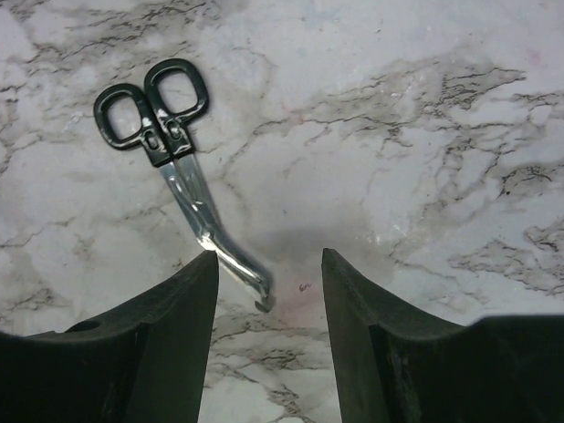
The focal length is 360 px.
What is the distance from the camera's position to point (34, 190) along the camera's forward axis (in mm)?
205

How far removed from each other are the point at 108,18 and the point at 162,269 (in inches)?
5.40

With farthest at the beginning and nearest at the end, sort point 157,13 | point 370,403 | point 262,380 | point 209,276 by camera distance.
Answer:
point 262,380 > point 157,13 > point 209,276 > point 370,403

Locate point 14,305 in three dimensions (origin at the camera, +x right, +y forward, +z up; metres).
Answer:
(-0.166, 0.220, -0.059)

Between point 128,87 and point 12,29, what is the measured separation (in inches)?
2.77

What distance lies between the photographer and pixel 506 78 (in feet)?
0.57

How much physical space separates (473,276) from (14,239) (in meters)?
0.27

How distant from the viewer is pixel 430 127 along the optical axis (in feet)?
0.59

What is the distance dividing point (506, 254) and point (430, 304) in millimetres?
48

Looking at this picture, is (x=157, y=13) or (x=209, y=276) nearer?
(x=209, y=276)

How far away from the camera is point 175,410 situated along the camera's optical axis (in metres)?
0.09

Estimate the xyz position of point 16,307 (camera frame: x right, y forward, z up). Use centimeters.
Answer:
(-16.4, 22.0, -6.0)

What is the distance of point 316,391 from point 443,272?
10.4cm

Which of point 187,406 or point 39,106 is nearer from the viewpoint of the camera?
point 187,406

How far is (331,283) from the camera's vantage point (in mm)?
114

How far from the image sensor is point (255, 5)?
177 mm

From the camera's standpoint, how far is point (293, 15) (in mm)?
176

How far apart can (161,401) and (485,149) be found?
0.596 ft

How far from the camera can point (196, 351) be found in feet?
0.36

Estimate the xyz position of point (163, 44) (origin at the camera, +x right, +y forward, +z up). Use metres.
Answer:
(-0.061, 0.184, 0.086)

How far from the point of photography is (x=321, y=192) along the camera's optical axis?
0.19m

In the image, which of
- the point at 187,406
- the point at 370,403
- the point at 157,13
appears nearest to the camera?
the point at 370,403

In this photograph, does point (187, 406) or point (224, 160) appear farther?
point (224, 160)
